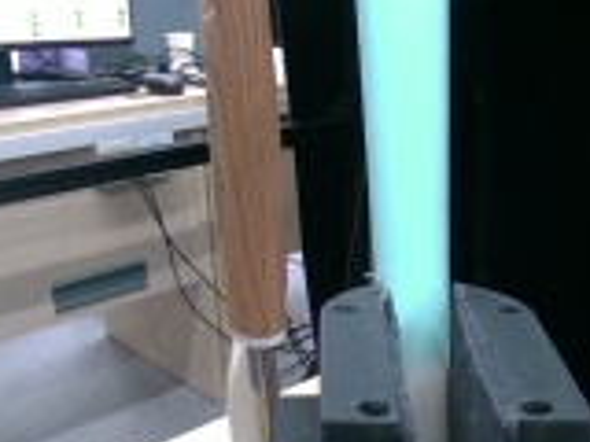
**What's the range from the camera to the whisk handle at (245,145)?
a. 435 mm b. 212 mm c. 103 mm**
b

**So which is further, point (38,388) or point (60,141)?
a. point (38,388) b. point (60,141)**
a

**Estimate the distance between the camera and point (27,178).
a. 1202 mm b. 404 mm c. 697 mm d. 2074 mm**
a

